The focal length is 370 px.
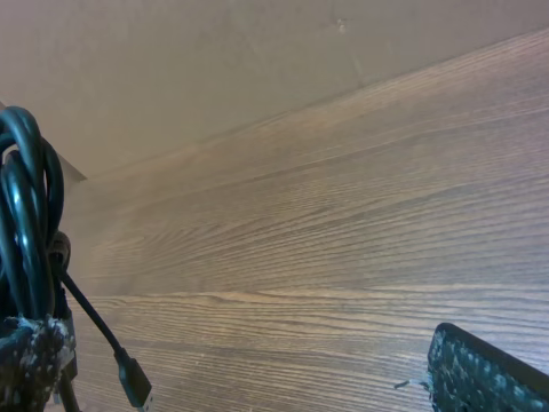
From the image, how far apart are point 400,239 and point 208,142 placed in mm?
498

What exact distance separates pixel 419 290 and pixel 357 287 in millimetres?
62

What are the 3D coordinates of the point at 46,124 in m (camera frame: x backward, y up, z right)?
(-0.903, 0.208, -0.581)

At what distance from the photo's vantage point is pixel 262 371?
15.50 inches

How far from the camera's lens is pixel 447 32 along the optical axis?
0.544 meters

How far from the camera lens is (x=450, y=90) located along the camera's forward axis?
0.523 metres

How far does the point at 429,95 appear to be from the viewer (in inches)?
21.23

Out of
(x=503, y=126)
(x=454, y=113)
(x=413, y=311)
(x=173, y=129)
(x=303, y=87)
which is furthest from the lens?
(x=173, y=129)

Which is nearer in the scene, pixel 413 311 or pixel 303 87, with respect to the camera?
pixel 413 311

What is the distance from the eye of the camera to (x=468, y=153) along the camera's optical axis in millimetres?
444

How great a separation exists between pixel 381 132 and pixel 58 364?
519 mm

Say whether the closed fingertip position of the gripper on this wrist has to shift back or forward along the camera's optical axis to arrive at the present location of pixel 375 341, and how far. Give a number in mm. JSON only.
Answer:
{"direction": "forward", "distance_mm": 263}

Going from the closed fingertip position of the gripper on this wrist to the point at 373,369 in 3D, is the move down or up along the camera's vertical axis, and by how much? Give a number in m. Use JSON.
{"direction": "down", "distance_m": 0.114}

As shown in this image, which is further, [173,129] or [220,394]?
[173,129]

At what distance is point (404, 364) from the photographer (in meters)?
0.334

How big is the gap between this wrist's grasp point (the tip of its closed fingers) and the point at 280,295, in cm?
35.8

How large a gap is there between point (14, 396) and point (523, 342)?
347 millimetres

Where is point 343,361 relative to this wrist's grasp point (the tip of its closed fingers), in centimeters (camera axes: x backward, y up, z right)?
(-26.6, -11.4, 7.2)

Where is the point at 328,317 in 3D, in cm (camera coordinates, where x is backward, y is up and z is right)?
(-39.7, -11.8, 5.7)

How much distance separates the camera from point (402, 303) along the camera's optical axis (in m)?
0.369

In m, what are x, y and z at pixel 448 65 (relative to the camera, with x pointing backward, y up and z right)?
(-0.560, 0.207, 0.256)

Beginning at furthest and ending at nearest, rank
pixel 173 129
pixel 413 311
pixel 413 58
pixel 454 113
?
1. pixel 173 129
2. pixel 413 58
3. pixel 454 113
4. pixel 413 311

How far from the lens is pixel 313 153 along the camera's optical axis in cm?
58.4

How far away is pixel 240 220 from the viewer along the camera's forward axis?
22.42 inches

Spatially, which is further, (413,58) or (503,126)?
(413,58)

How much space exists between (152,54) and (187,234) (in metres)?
0.345

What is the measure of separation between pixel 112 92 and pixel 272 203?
1.540 feet
